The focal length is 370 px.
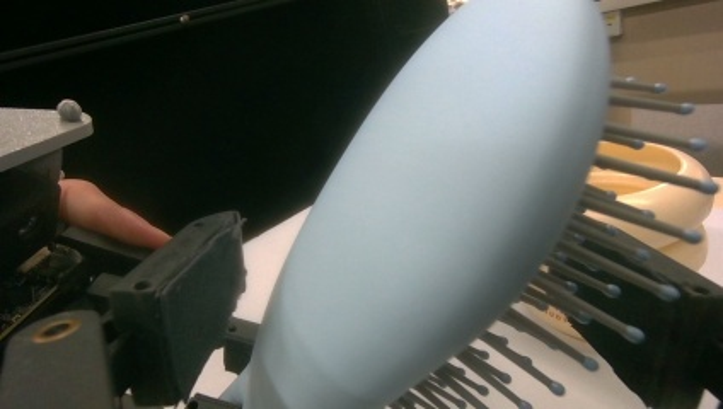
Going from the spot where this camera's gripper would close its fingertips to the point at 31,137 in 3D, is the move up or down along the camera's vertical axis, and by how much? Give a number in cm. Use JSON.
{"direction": "up", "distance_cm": 2.5}

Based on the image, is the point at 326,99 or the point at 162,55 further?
the point at 326,99

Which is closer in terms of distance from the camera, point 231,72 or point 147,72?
point 147,72

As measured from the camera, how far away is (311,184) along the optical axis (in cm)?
141.2

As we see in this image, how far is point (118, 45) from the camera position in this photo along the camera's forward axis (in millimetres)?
1008

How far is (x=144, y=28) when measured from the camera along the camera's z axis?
3.400 ft

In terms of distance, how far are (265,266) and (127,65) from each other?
924 millimetres

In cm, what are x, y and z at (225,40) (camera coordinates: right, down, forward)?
(-42.6, -52.0, 116.5)

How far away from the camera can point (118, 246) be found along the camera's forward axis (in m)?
0.139

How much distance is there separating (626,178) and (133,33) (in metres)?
1.215

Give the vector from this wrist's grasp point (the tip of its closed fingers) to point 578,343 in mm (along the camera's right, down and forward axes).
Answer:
(129, 82, 121)

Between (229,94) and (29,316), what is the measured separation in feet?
3.913

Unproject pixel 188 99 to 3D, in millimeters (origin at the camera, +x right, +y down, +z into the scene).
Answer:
(-525, -319, 1124)

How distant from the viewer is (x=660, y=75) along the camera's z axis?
1388 millimetres

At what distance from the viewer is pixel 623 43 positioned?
1.398 m

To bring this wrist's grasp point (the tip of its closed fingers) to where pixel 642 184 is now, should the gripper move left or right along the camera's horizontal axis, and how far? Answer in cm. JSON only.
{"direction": "right", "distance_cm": 16.8}

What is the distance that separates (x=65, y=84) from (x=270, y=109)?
0.558 meters

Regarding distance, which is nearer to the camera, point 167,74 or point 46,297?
point 46,297

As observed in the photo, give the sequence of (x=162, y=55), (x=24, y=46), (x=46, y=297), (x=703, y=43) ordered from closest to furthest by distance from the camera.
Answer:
(x=46, y=297) → (x=24, y=46) → (x=162, y=55) → (x=703, y=43)

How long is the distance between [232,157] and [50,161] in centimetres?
117.3

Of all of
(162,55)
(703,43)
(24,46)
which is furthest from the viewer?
(703,43)

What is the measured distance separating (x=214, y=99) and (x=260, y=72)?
18.4 centimetres

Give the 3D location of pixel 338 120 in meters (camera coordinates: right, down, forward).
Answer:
(-0.087, -0.326, 1.436)

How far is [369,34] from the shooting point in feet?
4.637

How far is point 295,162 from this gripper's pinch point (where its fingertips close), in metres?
1.283

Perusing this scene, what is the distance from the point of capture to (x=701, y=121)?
139.7cm

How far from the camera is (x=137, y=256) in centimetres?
13.9
